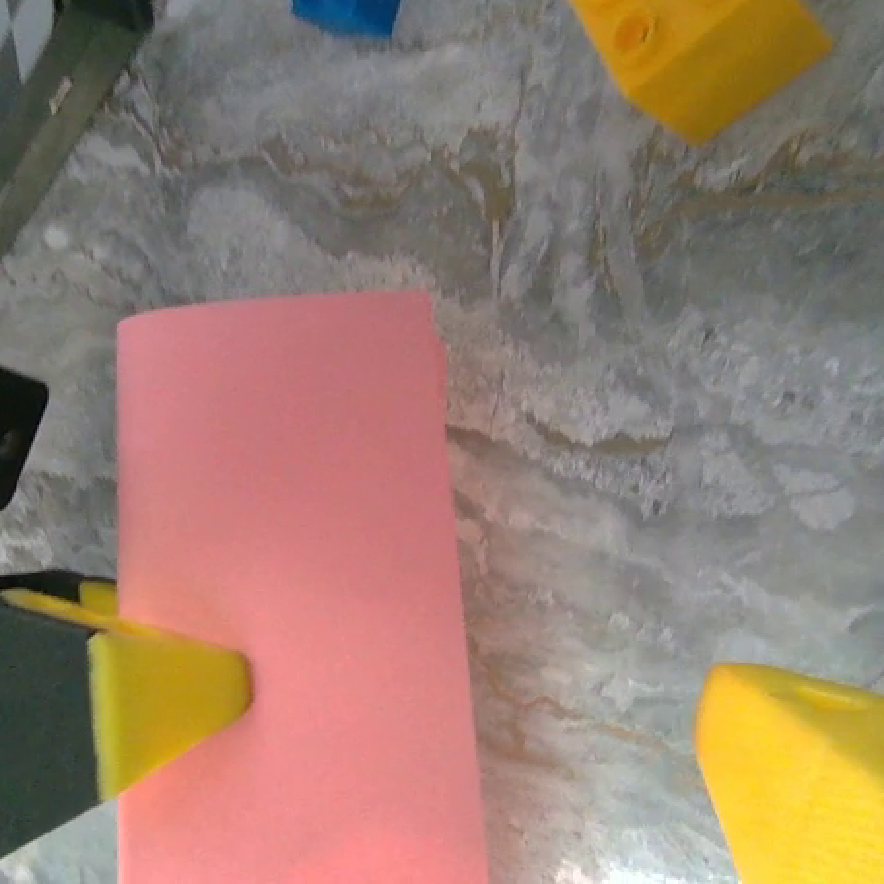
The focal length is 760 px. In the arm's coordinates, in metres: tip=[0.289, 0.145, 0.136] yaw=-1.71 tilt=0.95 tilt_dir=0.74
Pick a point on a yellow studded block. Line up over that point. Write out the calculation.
Yellow studded block: pixel (700, 30)
Spot straight below the gripper: (719, 601)
Gap right in the picture ≈ 0.021 m, after correcting for the viewing angle (in raw pixels, the point is left of the landing spot)
Gap up in the picture ≈ 0.111 m
Picture right, in the arm's axes = (cos(yaw), sin(yaw)) = (cos(-1.71), sin(-1.71)) = (-0.139, -0.990)
Picture up, in the arm's axes = (-sin(yaw), cos(yaw)) = (0.990, -0.139)
Move = gap right × picture right + gap up × picture up = 0.021 × (-0.139, -0.990) + 0.111 × (0.990, -0.139) = (0.107, -0.036) m
New position = tip + move = (0.289, 0.145) + (0.107, -0.036) = (0.396, 0.109) m
Length of the move = √(0.107² + (-0.036)²) = 0.113 m
Lined up before the move (within 0.02 m)? 0.113 ≥ 0.02, so no
